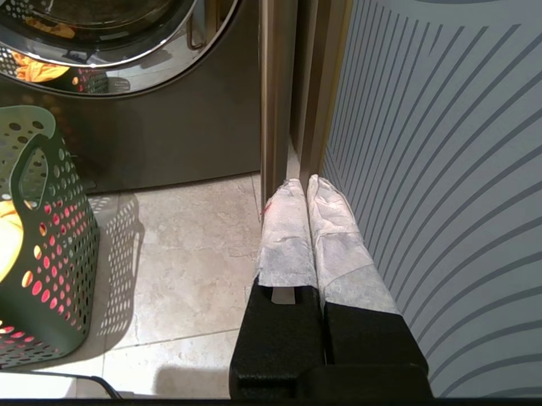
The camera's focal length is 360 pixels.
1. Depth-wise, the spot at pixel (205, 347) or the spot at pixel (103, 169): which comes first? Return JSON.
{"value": "spot at pixel (205, 347)"}
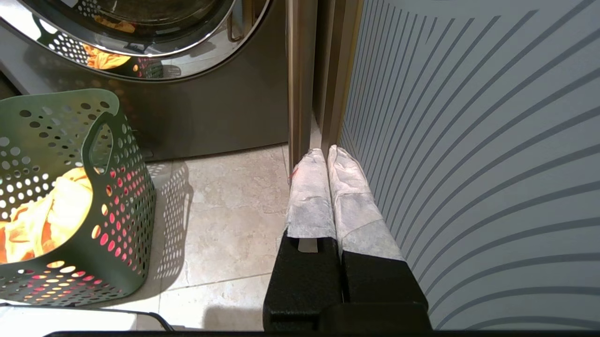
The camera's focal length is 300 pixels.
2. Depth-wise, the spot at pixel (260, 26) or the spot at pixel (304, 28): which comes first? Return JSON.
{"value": "spot at pixel (304, 28)"}
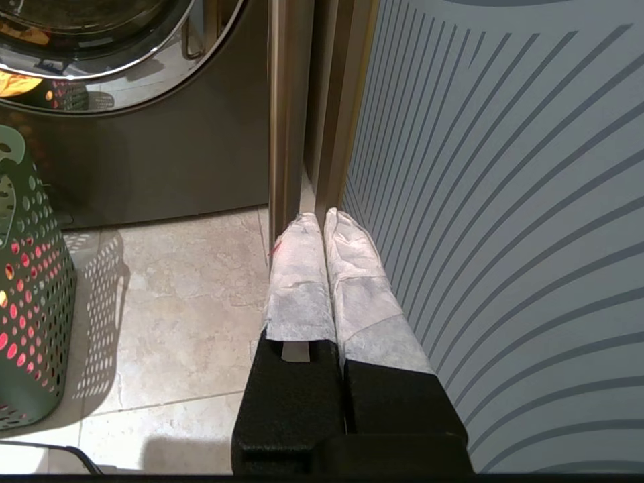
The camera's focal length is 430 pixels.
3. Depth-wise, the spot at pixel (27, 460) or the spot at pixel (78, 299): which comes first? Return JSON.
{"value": "spot at pixel (27, 460)"}
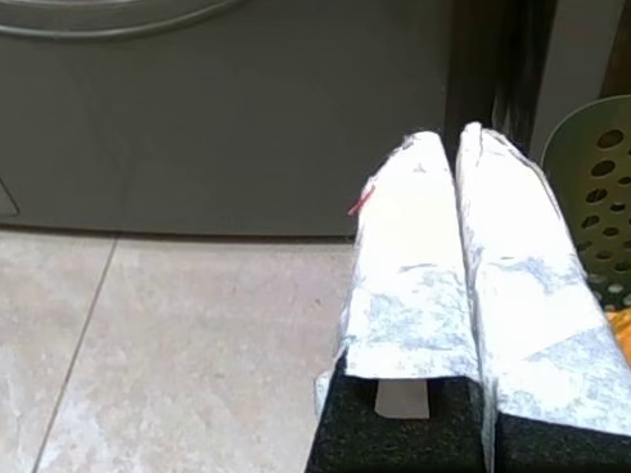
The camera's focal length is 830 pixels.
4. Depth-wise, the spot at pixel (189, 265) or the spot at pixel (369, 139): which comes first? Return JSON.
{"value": "spot at pixel (369, 139)"}
